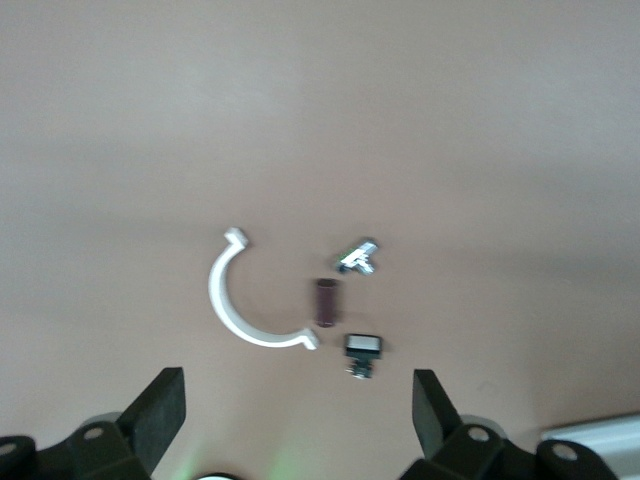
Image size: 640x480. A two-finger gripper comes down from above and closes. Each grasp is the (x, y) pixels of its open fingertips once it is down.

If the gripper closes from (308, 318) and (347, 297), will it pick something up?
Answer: Yes

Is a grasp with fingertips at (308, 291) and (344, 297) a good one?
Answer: Yes

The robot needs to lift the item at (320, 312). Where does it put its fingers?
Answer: [[310, 299], [343, 301]]

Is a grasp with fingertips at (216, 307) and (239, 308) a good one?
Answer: Yes

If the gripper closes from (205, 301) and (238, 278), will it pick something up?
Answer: Yes

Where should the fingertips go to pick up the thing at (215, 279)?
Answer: [[212, 318], [242, 298]]

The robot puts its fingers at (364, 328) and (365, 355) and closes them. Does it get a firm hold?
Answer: Yes

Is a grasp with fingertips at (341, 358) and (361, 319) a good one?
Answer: Yes

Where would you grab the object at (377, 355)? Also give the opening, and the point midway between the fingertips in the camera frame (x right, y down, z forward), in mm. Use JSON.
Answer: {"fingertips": [[361, 360], [365, 323]], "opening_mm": 59, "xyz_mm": [57, 138, 544]}

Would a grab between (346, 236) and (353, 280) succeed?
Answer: Yes

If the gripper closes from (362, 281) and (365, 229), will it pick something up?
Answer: Yes

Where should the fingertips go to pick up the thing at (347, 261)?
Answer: [[355, 276], [360, 233]]

